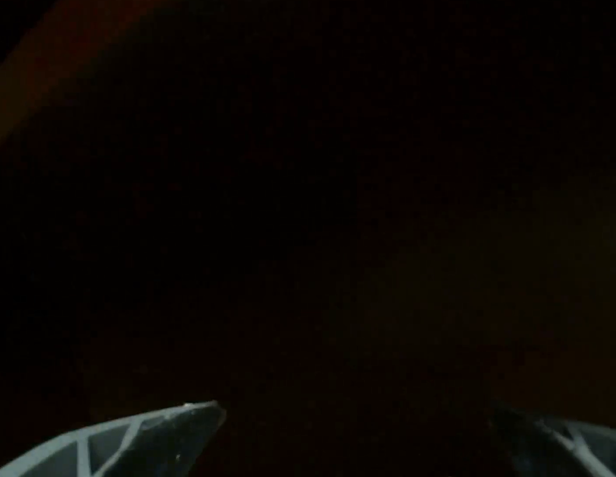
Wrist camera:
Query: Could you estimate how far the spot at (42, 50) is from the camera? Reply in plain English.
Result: Close to 74 mm.
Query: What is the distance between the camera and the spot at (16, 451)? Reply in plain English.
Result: Looks like 459 mm.
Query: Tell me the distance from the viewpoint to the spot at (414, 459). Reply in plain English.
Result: 318 mm.
